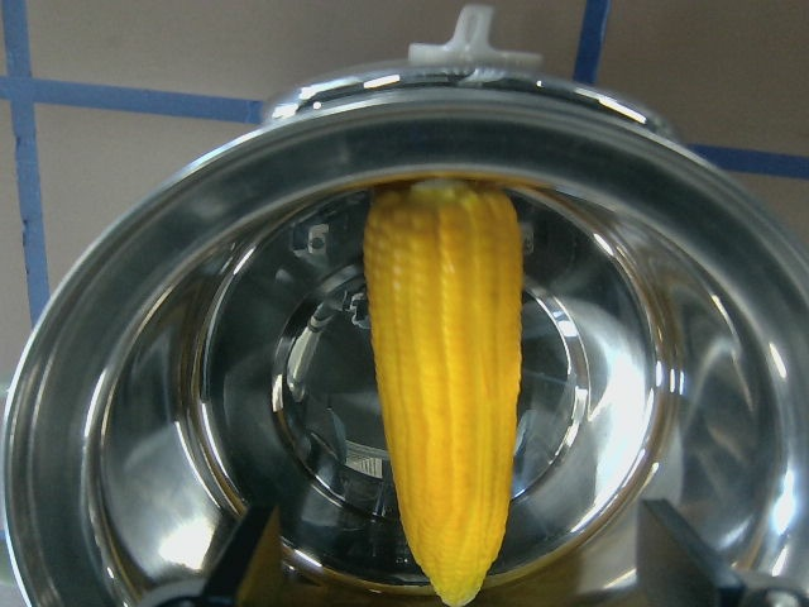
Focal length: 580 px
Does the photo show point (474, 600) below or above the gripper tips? below
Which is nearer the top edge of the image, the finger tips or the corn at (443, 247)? the corn at (443, 247)
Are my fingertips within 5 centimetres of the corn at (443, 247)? no
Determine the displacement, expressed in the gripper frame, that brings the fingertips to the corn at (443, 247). 0.2 centimetres left; 7.3 centimetres up; 1.7 centimetres forward
